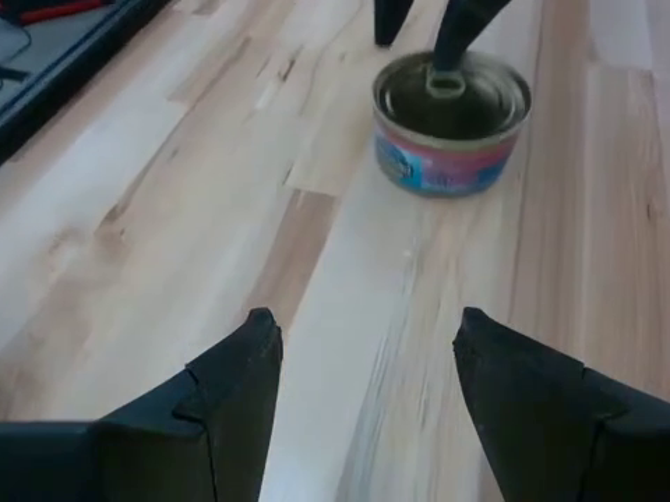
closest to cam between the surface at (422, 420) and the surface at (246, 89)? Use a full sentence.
Of the surface at (422, 420) and the surface at (246, 89), the camera is closer to the surface at (422, 420).
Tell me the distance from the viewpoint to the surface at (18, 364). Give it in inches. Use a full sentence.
The surface at (18, 364) appears at a camera distance of 8.3 in.
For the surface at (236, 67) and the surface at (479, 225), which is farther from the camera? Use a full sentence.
Between the surface at (236, 67) and the surface at (479, 225), the object deeper in the scene is the surface at (236, 67).
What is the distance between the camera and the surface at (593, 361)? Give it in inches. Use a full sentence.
Measured from the camera, the surface at (593, 361) is 8.0 in away.
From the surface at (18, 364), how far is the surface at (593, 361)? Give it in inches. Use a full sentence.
Between the surface at (18, 364) and the surface at (593, 361), the distance is 10.6 in.
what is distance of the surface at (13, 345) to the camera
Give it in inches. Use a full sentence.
From where the picture was taken, the surface at (13, 345) is about 8.6 in away.
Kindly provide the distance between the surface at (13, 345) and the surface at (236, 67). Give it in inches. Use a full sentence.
The real-world distance between the surface at (13, 345) and the surface at (236, 67) is approximately 9.6 in.
